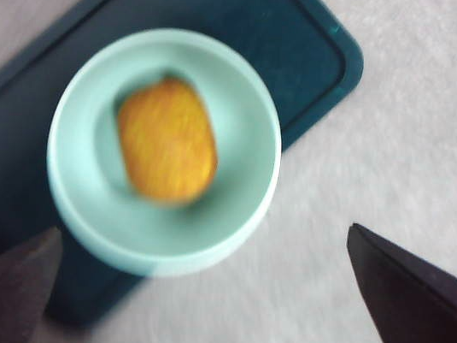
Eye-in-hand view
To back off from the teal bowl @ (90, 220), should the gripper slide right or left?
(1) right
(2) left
(1) right
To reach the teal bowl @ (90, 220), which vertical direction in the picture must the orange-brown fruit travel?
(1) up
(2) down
(2) down
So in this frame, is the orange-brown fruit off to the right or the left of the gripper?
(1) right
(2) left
(2) left
